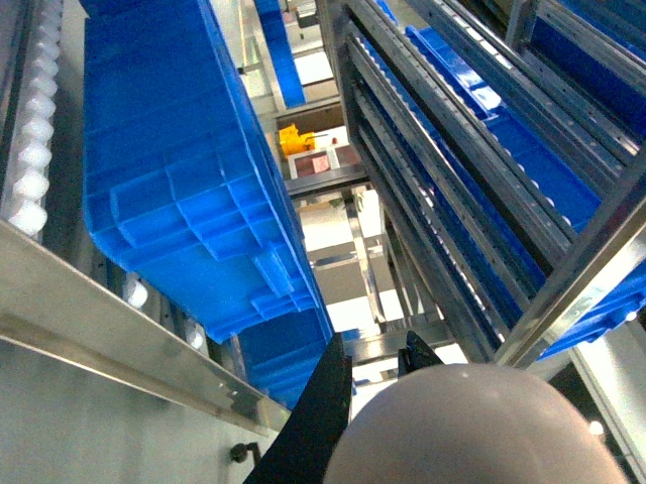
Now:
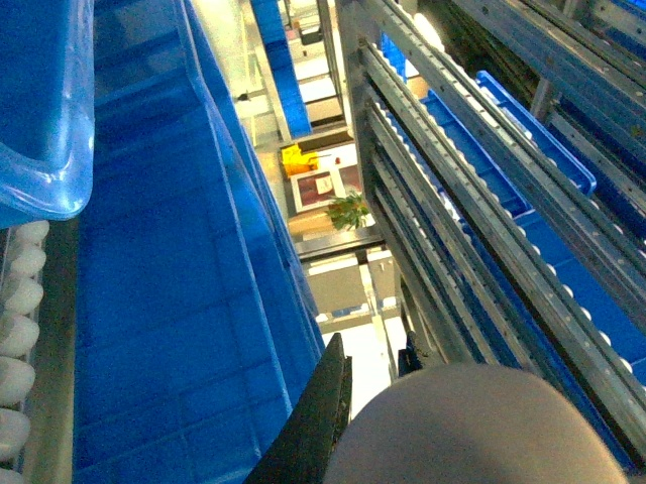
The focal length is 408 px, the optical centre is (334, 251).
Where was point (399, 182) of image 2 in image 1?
[378, 111]
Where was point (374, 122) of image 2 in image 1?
[355, 55]
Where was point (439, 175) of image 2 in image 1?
[409, 88]
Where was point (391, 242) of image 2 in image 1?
[374, 177]
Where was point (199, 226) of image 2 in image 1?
[187, 64]
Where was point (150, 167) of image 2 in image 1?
[147, 31]
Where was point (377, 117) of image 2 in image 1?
[357, 50]
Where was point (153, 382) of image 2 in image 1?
[149, 155]
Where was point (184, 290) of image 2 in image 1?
[174, 103]
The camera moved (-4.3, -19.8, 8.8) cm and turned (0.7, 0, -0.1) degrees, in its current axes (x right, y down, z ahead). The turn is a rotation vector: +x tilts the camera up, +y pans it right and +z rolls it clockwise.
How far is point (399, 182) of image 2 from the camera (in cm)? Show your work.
Match in image 1: (378, 111)
Lens distortion: small
Corrected for the turn = (378, 111) rotated by (-0.7, 0, 0.1) degrees = (378, 117)
Parallax in y = 117 - 182 = -65 px
Pixels from centre = 117 - 251 = -134 px
Depth = (focal length · move down - pixels from centre · move ahead) / parallax = (408 · (-19.8) - (-134) · 8.8) / (-65) = (-8078.4 - (-1179.2)) / (-65) = -6899.2 / (-65) = 106.1 cm
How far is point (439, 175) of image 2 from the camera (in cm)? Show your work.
Match in image 1: (409, 88)
Lens distortion: small
Corrected for the turn = (409, 88) rotated by (-0.7, 0, 0.1) degrees = (409, 94)
Parallax in y = 94 - 175 = -81 px
Pixels from centre = 94 - 251 = -157 px
Depth = (focal length · move down - pixels from centre · move ahead) / parallax = (408 · (-19.8) - (-157) · 8.8) / (-81) = (-8078.4 - (-1381.6)) / (-81) = -6696.8 / (-81) = 82.7 cm
